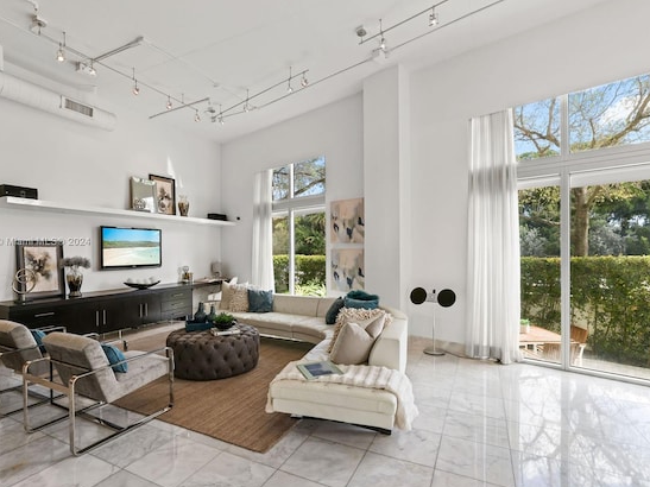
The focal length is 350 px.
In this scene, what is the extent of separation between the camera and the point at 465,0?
4030 millimetres

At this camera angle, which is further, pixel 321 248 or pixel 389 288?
pixel 321 248

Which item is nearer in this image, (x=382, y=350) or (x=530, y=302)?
(x=382, y=350)

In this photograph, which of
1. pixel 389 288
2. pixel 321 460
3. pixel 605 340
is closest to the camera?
pixel 321 460

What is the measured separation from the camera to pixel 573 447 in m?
2.78

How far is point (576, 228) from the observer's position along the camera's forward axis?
4.53m

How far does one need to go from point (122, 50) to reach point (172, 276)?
14.2ft

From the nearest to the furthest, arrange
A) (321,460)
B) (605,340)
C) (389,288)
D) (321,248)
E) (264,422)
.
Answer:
(321,460), (264,422), (605,340), (389,288), (321,248)

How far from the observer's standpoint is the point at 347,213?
6.30 m

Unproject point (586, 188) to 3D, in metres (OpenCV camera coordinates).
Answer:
(3.29, -0.70, 4.49)

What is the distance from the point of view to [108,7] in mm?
3734

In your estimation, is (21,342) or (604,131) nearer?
(21,342)

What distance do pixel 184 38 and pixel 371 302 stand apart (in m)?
4.11

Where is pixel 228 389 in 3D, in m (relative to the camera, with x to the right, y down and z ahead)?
(-1.04, 1.58, 3.79)

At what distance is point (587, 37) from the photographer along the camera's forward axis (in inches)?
170

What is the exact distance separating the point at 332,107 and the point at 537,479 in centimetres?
606

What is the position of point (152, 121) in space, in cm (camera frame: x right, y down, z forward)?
(-340, -240, 686)

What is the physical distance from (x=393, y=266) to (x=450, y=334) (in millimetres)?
1325

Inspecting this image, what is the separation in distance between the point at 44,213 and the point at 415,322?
606 centimetres

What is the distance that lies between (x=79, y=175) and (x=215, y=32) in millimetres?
3429

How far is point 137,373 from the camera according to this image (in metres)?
3.10

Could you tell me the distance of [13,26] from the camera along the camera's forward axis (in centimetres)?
400

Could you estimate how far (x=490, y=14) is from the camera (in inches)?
171
